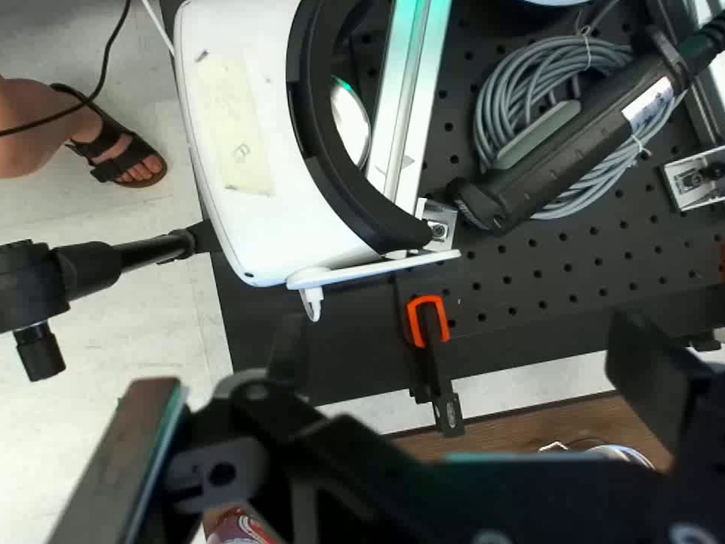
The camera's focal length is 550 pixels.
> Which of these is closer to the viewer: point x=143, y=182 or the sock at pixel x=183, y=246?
The camera can't see the sock from here.
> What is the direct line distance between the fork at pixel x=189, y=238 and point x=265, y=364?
This photo doesn't show any fork.
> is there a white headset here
Yes
